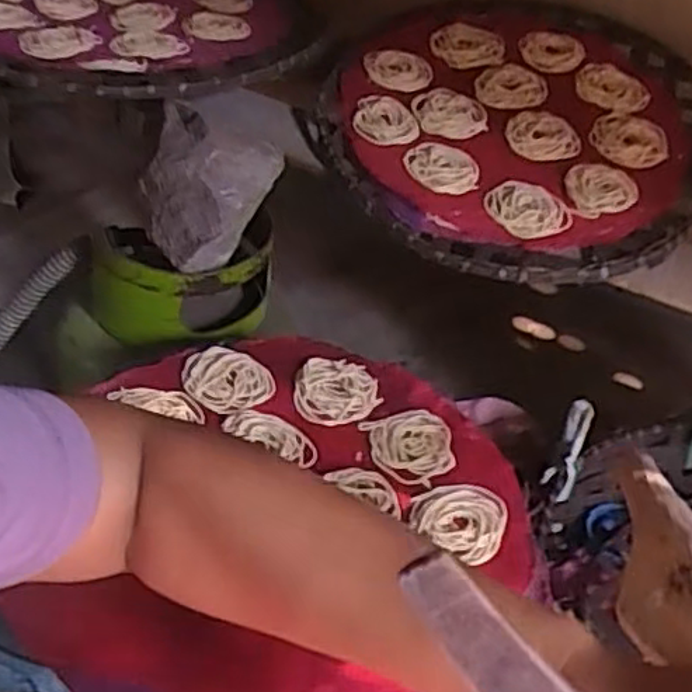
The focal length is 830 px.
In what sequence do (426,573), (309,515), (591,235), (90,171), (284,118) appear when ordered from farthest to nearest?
1. (90,171)
2. (284,118)
3. (591,235)
4. (309,515)
5. (426,573)

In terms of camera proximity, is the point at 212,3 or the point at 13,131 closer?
the point at 212,3

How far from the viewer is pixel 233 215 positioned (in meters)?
0.69

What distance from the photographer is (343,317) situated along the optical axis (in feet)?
4.09

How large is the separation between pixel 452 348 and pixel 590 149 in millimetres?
468

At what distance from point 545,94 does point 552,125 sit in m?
0.05

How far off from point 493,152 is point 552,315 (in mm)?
443

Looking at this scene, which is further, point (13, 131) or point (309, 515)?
point (13, 131)

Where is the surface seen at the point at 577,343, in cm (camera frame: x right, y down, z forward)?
(33.8, -0.5, 122.5)

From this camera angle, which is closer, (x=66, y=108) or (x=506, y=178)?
(x=506, y=178)

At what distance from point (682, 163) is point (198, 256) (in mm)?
494

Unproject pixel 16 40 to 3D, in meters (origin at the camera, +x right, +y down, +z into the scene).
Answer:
(-0.311, -0.289, 0.759)

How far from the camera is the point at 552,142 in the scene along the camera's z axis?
2.740 ft

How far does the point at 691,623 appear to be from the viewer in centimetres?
37.6

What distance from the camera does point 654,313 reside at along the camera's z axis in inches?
46.95

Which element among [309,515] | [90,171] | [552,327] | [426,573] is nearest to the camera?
[426,573]

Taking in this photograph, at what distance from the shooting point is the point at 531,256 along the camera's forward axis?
0.76m

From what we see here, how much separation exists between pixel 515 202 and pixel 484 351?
1.611ft

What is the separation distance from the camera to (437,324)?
124.7cm

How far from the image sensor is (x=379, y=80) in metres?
0.89

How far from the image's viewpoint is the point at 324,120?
831mm

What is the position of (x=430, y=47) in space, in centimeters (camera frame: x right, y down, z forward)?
(9.2, -32.9, 90.8)

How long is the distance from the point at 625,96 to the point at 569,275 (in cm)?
26.4
